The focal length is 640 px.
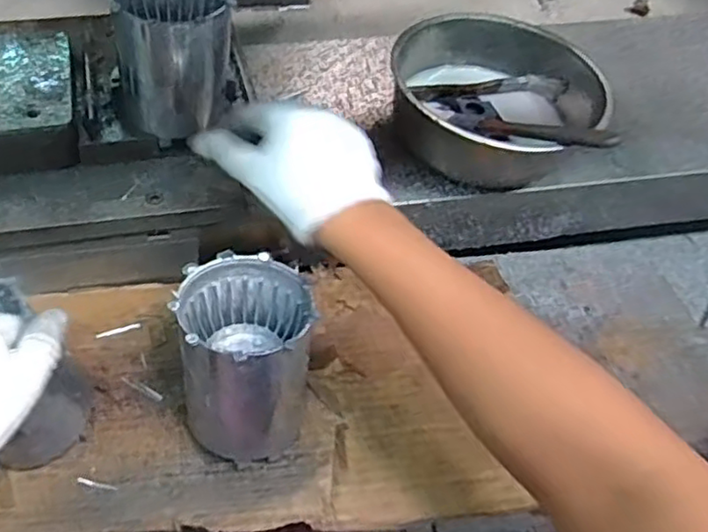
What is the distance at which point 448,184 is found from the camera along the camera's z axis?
620 millimetres

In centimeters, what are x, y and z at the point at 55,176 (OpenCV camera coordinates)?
(-24.3, -7.2, 48.3)

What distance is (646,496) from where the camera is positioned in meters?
0.346

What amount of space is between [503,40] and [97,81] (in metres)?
0.401

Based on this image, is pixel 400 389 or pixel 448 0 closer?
pixel 400 389

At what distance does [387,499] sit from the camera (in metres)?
0.485

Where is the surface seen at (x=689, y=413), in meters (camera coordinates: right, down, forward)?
(0.250, 0.109, 0.583)

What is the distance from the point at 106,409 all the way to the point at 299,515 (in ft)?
0.529

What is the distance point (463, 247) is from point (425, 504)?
267 millimetres

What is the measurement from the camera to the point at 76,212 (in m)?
0.470

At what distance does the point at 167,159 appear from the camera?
1.687 feet

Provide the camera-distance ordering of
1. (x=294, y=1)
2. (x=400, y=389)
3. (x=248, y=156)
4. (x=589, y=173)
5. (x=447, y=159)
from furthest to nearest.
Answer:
(x=294, y=1), (x=589, y=173), (x=447, y=159), (x=400, y=389), (x=248, y=156)

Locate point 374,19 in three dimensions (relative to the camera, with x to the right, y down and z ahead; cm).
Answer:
(2.6, -36.9, 95.6)

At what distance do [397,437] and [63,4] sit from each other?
0.743 m

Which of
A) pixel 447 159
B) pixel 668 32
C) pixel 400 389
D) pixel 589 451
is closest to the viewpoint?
pixel 589 451

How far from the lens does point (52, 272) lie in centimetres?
51.5

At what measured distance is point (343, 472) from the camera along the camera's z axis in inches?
19.26

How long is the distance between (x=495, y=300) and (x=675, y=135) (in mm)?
434

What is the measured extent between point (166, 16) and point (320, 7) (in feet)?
1.754

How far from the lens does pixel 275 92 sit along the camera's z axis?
0.657 meters

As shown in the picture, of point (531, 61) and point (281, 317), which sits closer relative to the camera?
point (281, 317)

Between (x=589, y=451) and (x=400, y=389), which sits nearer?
(x=589, y=451)

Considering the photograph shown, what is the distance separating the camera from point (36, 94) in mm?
467
